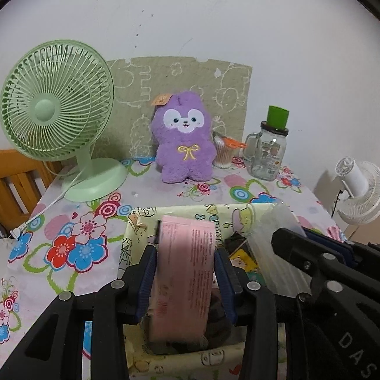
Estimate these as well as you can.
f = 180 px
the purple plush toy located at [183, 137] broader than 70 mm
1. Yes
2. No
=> 1
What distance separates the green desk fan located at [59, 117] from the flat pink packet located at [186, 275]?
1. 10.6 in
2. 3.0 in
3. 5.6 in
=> 1
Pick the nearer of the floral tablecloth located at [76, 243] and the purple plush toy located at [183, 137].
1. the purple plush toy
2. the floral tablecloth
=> 2
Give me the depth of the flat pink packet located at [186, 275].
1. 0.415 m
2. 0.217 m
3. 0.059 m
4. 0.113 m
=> 4
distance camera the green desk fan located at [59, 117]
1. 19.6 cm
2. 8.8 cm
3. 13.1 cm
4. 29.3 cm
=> 1
